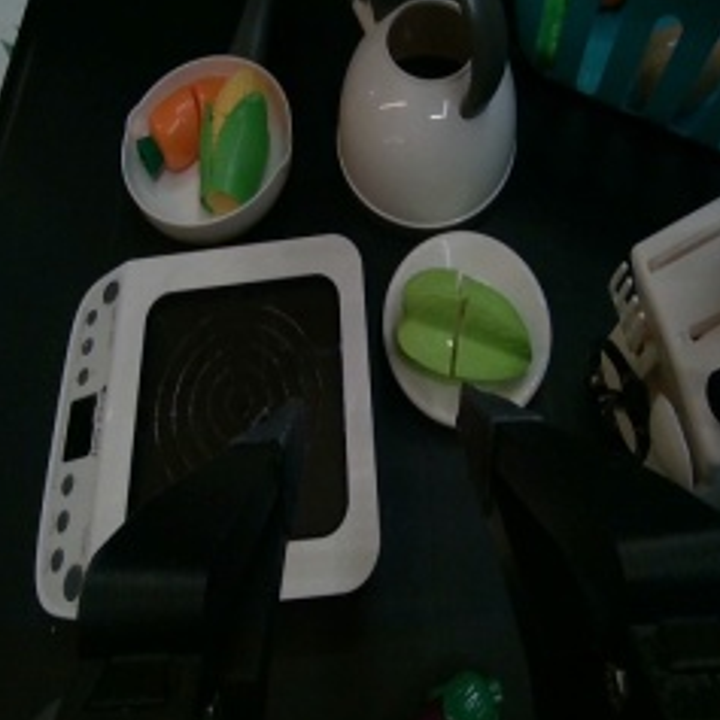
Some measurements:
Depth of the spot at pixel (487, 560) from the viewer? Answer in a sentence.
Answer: The spot at pixel (487, 560) sits about 234 mm away.
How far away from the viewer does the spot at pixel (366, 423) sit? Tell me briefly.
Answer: Close to 239 mm.
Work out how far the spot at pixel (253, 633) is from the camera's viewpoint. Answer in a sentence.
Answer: The depth is 105 mm.
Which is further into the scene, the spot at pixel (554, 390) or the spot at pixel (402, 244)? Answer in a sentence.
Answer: The spot at pixel (402, 244) sits farther back.
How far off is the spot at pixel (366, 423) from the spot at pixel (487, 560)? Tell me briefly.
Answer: Estimated: 78 mm.
